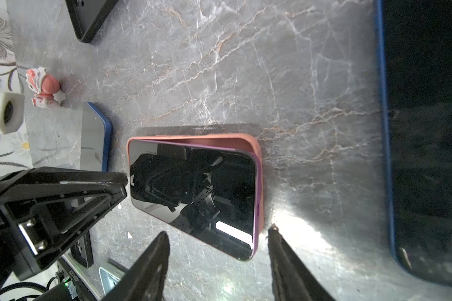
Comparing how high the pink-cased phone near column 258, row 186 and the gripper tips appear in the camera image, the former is higher.
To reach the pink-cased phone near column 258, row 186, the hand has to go right.
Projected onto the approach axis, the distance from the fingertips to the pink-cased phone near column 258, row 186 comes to 22 mm.
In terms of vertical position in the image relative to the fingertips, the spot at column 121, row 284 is further down.
